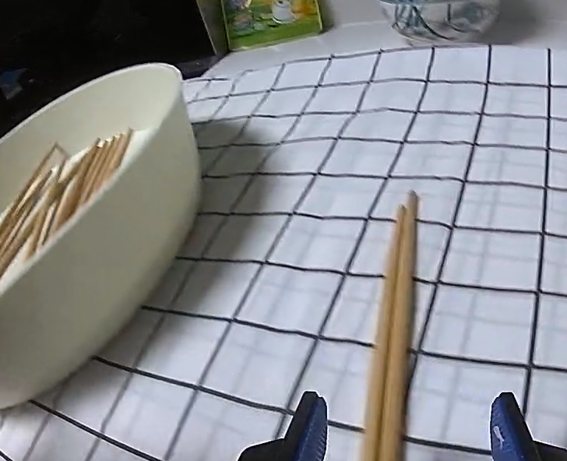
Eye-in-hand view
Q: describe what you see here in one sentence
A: a pair of wooden chopsticks lies on a white cloth with a dark grid pattern, next to a cream bowl of thin wooden sticks, with the tips of two gripper fingers at the bottom.
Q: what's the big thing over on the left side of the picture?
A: it's a pale, cream-coloured bowl with thin wooden sticks in it.
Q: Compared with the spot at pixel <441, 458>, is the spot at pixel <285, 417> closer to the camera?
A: Nope.
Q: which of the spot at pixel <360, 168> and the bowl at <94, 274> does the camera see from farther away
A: The spot at pixel <360, 168>.
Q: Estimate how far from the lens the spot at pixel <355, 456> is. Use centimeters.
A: Approx. 16.5 cm.
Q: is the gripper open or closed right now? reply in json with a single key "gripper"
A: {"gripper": "open"}
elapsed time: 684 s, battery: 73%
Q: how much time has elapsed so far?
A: 684 seconds have elapsed.
